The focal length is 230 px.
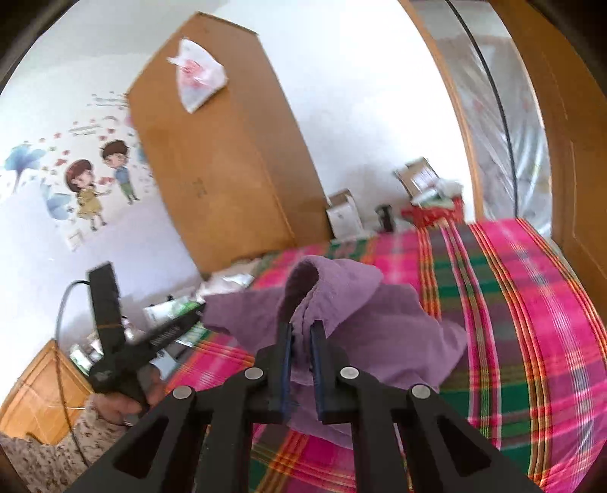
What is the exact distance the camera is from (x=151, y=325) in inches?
41.69

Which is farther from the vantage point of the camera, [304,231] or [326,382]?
[304,231]

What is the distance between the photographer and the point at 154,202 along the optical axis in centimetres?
126.8

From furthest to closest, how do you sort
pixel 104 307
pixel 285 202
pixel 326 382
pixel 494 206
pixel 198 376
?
1. pixel 494 206
2. pixel 285 202
3. pixel 198 376
4. pixel 104 307
5. pixel 326 382

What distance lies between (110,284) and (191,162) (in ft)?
3.702

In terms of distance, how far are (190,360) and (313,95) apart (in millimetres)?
1478

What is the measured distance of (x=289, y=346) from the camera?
9.6cm

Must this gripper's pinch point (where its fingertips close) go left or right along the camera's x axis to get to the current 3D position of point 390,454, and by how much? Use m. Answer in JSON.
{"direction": "right", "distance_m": 0.021}

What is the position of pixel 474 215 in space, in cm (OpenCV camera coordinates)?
(106.9, -31.6, 112.3)

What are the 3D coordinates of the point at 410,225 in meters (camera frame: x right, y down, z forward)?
(0.627, -0.233, 1.215)

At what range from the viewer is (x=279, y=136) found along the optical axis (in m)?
1.084

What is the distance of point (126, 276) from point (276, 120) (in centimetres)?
122.7

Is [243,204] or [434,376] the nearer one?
[434,376]

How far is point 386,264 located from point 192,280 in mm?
1405

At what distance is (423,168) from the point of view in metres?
1.043

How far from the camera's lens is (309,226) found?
1.251 m

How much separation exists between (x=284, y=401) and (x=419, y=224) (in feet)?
4.166

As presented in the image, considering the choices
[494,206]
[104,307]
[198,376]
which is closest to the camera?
[104,307]

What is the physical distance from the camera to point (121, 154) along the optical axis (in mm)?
1029

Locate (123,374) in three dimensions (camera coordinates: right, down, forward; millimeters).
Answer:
(-163, 98, 149)

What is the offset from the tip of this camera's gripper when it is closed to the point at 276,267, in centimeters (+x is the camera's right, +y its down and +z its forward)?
(-7.1, -3.4, 54.0)

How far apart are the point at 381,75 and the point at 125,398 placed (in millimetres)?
1569

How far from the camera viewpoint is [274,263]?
696 millimetres

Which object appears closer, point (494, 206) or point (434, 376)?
point (434, 376)

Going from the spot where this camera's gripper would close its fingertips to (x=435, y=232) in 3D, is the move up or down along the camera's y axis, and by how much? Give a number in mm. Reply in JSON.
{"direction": "up", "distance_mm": 120}

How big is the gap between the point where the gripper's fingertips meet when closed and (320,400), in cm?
6.3

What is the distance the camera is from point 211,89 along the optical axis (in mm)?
732
